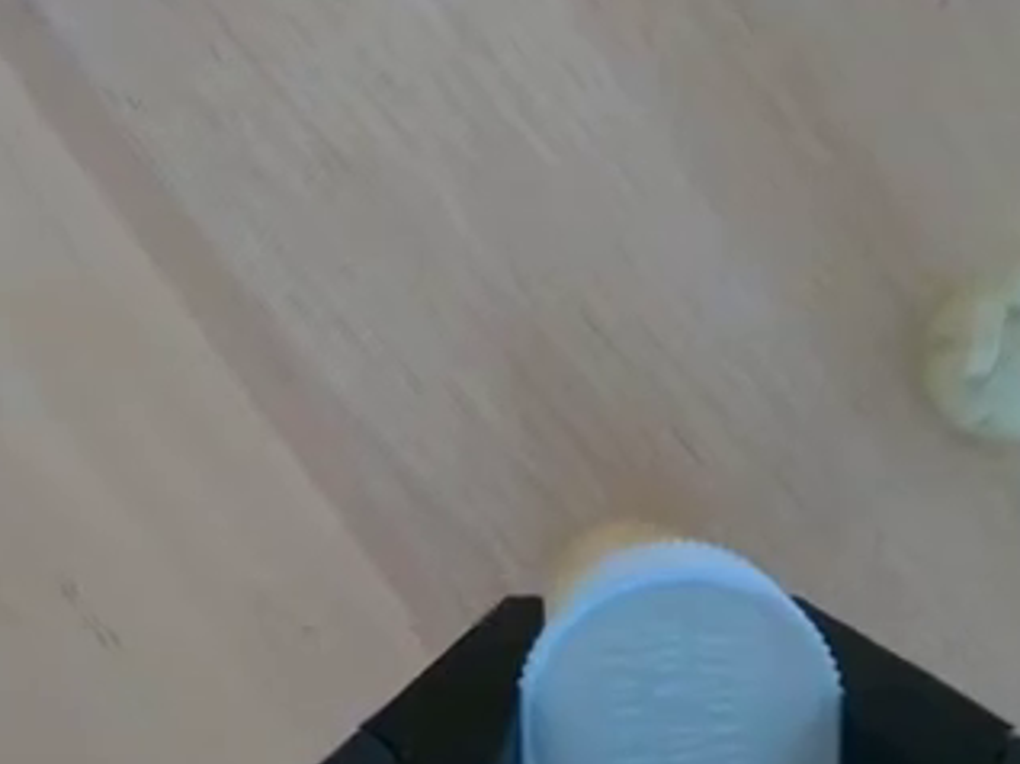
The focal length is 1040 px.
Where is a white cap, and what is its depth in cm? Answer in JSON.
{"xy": [681, 678], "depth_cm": 8.1}
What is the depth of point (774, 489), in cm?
13.8
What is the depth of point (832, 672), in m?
0.084
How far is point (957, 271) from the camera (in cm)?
13.7
